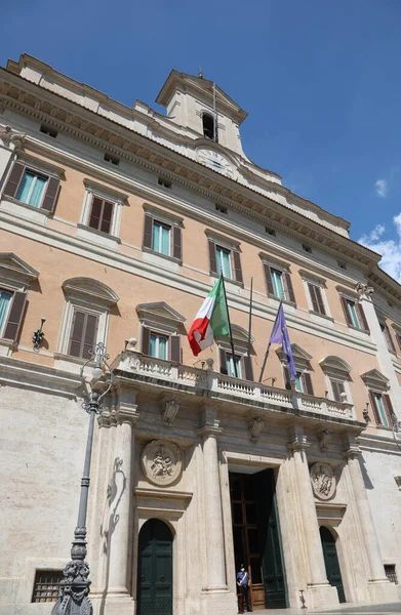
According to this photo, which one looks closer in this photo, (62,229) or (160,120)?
(62,229)

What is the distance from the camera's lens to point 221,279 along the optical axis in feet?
47.0

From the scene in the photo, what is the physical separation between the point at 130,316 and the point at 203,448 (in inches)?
173

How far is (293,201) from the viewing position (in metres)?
23.3

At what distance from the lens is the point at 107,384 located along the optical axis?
11.6 metres

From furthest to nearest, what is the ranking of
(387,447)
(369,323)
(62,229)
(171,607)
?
1. (369,323)
2. (387,447)
3. (62,229)
4. (171,607)

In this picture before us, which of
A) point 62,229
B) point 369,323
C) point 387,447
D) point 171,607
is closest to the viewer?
point 171,607

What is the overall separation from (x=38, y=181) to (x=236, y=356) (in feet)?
28.1

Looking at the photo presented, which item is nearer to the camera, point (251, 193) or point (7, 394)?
point (7, 394)

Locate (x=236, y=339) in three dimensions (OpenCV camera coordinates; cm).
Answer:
(122, 110, 1585)

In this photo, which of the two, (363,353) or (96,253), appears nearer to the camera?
(96,253)

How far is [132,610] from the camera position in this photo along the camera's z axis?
9.40m

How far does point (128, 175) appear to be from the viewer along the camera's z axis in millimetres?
17328

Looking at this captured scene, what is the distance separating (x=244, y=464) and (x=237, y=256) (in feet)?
27.3

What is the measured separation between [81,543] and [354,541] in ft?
32.2

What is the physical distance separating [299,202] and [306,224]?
2.35m

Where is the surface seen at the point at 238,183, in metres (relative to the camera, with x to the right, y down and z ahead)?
(1.62, -5.28, 19.88)

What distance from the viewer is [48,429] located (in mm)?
10992

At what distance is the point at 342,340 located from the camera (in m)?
19.8

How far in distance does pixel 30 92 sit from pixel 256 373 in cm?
1222

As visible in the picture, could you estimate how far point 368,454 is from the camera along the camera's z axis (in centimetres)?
1714

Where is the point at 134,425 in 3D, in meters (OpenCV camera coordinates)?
(-1.64, 2.96, 11.62)

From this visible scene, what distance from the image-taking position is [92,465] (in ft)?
36.2
